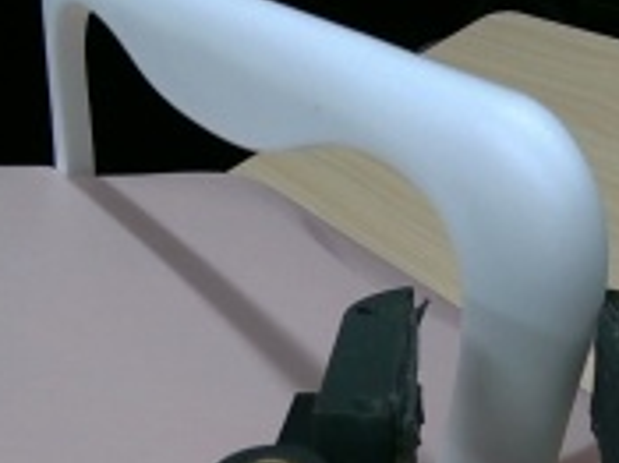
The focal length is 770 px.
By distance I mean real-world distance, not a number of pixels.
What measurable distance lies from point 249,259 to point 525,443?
0.467 feet

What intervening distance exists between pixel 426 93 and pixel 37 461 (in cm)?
9.2

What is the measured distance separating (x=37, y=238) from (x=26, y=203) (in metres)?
0.026

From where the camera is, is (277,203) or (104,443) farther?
(277,203)

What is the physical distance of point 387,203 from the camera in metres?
0.533

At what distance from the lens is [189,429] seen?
0.515 ft

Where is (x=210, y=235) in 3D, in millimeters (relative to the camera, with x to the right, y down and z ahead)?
(-29, 2, 245)

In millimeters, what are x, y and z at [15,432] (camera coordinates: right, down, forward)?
(-53, 37, 148)

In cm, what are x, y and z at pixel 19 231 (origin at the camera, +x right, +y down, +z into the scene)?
(-8.0, 0.1, 23.3)

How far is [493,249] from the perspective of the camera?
0.092 meters

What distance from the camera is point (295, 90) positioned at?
13.1 cm

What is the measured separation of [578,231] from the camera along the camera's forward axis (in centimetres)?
8.7

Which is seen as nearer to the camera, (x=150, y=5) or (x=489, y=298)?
(x=489, y=298)

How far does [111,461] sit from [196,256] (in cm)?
9.7

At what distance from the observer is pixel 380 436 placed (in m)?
0.072

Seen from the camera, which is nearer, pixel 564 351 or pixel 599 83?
pixel 564 351

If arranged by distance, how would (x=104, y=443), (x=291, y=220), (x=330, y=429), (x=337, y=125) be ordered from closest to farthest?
(x=330, y=429) < (x=337, y=125) < (x=104, y=443) < (x=291, y=220)

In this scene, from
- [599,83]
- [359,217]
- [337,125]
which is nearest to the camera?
[337,125]

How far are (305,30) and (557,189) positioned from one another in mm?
61

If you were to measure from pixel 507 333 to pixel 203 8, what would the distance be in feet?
0.350

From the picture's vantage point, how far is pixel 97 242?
23.2cm

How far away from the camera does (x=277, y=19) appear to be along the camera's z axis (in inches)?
5.63

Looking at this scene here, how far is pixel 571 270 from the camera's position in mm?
88
